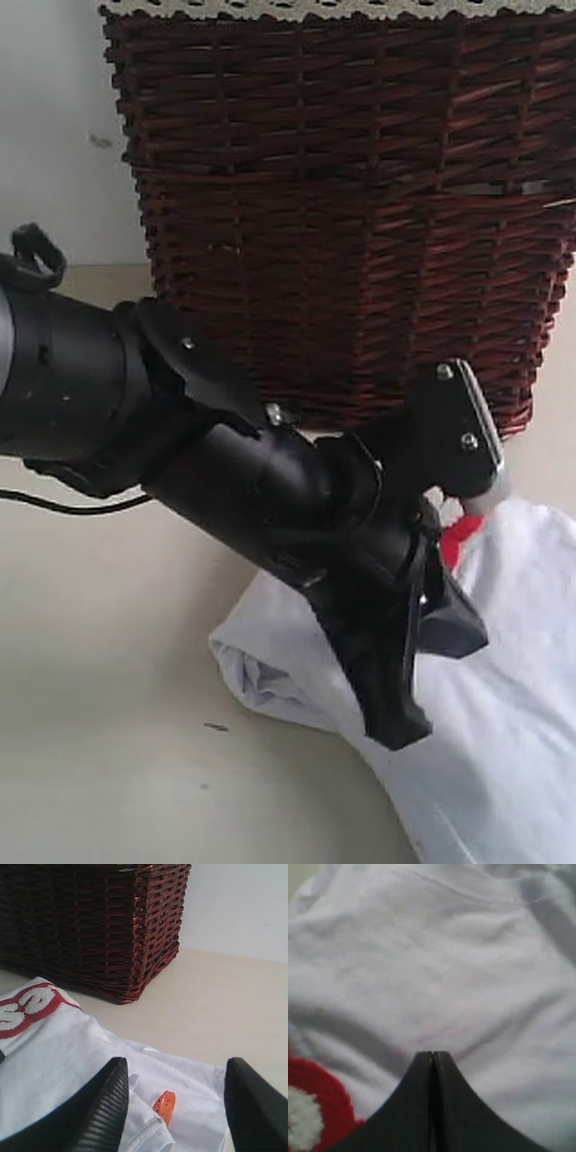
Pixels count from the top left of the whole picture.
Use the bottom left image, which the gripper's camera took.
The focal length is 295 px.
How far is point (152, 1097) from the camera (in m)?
0.32
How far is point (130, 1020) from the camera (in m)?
0.43
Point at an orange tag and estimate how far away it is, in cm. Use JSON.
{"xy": [163, 1105], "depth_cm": 30.0}
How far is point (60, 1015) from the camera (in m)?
0.36
